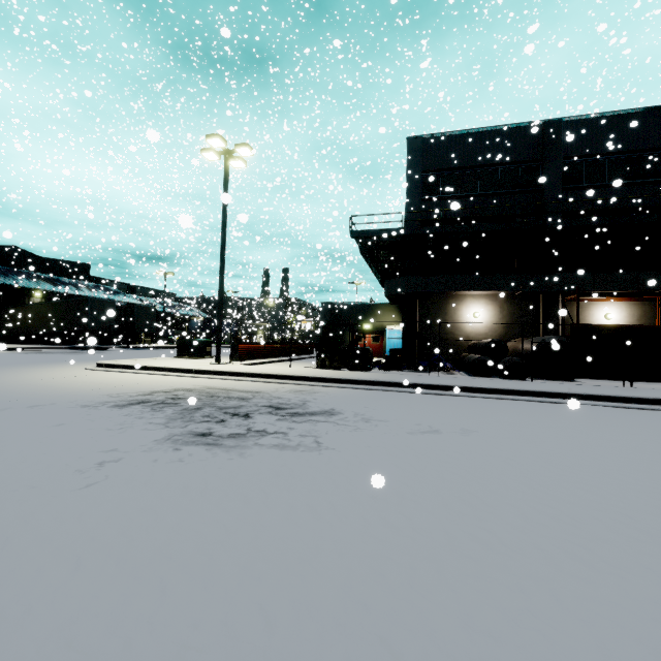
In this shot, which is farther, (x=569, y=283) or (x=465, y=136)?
(x=465, y=136)

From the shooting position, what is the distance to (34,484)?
3137 millimetres

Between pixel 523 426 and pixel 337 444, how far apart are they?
3836 millimetres

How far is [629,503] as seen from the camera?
3156 millimetres

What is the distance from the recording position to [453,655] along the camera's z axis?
1546 mm

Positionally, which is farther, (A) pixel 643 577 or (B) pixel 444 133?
(B) pixel 444 133

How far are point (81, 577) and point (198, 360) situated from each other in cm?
1568

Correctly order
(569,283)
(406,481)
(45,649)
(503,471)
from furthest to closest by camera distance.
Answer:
(569,283)
(503,471)
(406,481)
(45,649)

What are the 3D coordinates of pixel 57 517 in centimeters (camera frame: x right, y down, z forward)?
(-212, 145, 256)

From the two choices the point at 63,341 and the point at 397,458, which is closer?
the point at 397,458

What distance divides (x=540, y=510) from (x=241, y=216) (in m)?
4.44

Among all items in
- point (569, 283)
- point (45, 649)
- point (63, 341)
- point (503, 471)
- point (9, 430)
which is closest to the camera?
point (45, 649)

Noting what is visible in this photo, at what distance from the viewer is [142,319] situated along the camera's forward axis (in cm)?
3353

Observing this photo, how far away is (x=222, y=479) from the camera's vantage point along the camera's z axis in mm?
3375

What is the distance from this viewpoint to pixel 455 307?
68.5 feet

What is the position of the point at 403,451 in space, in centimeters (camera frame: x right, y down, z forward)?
(99, 164, 447)

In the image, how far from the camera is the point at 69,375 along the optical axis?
447 inches

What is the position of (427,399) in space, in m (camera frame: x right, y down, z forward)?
(2.61, 1.86, 8.93)

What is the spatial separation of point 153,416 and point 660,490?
7.13 meters

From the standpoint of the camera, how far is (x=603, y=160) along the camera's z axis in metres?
19.2

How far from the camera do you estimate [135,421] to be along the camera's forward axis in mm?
5531

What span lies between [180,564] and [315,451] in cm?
233

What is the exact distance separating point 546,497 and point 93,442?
5405mm
